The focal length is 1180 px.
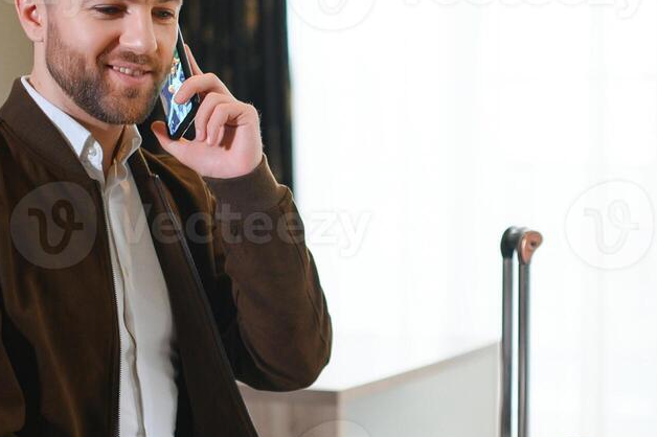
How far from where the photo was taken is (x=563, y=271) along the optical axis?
13.0ft

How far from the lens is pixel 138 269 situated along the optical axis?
1492 mm

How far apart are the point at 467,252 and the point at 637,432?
845 mm

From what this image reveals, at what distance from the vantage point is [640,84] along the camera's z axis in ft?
12.8

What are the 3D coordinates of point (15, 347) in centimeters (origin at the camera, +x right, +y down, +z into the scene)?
(-34, 14, 131)

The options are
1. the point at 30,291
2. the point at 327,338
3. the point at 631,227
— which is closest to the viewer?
the point at 30,291

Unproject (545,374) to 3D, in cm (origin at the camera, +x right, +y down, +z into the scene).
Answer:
(75, 54, 403)

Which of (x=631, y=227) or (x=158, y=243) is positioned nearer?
(x=158, y=243)

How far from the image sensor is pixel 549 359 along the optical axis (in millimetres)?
4019

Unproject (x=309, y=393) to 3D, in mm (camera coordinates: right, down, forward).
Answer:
(-36, 338, 2276)

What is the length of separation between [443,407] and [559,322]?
1.00 metres

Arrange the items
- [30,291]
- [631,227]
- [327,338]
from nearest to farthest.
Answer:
[30,291]
[327,338]
[631,227]

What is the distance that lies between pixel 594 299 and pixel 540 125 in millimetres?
622

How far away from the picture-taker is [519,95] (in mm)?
4053

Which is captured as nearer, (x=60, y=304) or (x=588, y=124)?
(x=60, y=304)

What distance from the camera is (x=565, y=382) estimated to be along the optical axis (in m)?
3.99

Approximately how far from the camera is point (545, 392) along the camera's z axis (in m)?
4.02

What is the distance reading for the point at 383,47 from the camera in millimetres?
4238

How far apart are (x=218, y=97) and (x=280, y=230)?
18cm

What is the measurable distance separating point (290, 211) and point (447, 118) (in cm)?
268

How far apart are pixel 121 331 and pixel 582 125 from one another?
281 centimetres

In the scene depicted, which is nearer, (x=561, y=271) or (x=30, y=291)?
(x=30, y=291)

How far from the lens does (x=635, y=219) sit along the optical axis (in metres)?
3.88
